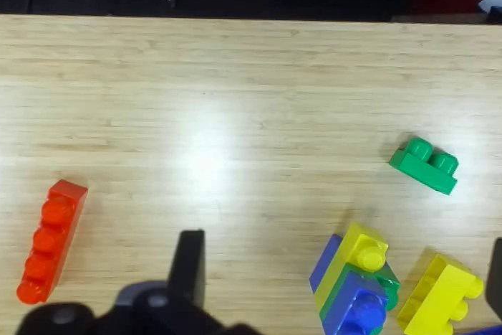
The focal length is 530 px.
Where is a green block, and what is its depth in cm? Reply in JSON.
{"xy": [422, 168], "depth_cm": 53.5}
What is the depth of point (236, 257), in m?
0.596
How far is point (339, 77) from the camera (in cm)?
53.9
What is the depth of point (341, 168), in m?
0.569
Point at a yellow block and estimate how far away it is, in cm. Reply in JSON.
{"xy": [439, 302], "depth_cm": 58.2}
